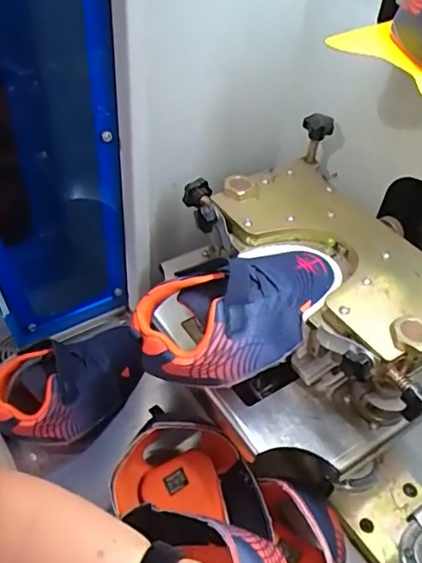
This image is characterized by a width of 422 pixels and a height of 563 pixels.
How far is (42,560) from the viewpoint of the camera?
301 mm

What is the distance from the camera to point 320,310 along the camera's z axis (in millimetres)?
494

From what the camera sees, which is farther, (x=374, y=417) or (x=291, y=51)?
(x=291, y=51)

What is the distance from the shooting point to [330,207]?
0.588 meters

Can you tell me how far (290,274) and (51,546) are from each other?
12.22 inches

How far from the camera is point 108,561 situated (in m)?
0.306

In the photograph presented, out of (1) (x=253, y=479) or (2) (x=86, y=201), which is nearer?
(1) (x=253, y=479)

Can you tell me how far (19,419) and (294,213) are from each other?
1.241ft

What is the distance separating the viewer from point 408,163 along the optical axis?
568 millimetres

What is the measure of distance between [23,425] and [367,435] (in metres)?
0.365

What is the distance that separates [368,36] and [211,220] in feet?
0.762

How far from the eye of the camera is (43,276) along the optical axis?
926 millimetres

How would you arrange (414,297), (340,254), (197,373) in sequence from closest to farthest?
(197,373) < (414,297) < (340,254)

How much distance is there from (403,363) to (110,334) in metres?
0.399

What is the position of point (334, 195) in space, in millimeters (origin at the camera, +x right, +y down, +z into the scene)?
(142, -99, 607)

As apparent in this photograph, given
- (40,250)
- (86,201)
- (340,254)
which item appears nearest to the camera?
(340,254)

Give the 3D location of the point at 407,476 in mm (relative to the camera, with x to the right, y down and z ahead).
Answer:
(220, 219, 604)

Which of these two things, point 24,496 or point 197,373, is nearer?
point 24,496

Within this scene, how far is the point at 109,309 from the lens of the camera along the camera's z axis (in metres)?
0.751

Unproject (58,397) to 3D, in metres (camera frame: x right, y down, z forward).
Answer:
(-0.171, 0.130, 0.592)

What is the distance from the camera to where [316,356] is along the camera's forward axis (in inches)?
20.80

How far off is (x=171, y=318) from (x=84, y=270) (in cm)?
37.9

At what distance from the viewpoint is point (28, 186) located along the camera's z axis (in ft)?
2.708
